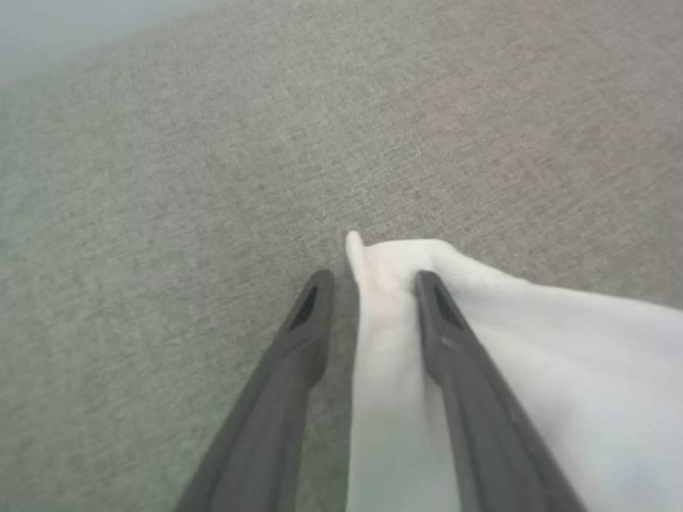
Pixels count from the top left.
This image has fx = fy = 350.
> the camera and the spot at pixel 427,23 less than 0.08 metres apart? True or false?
False.
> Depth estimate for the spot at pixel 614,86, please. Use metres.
0.120 metres.
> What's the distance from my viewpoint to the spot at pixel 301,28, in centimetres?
13.3 centimetres.
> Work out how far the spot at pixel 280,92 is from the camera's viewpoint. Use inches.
4.8 inches.
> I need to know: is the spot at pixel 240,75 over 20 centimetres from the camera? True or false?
False.
